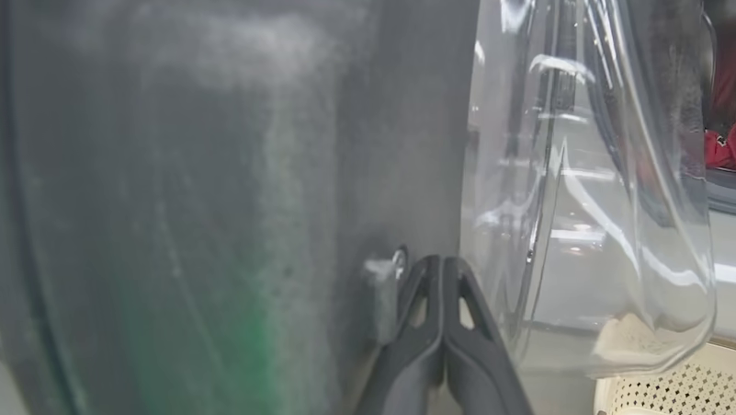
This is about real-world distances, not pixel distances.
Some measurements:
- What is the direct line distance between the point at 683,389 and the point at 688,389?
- 7 mm
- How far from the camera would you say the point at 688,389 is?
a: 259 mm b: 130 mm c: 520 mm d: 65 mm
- c: 520 mm
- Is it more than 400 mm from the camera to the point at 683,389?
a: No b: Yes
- b: Yes
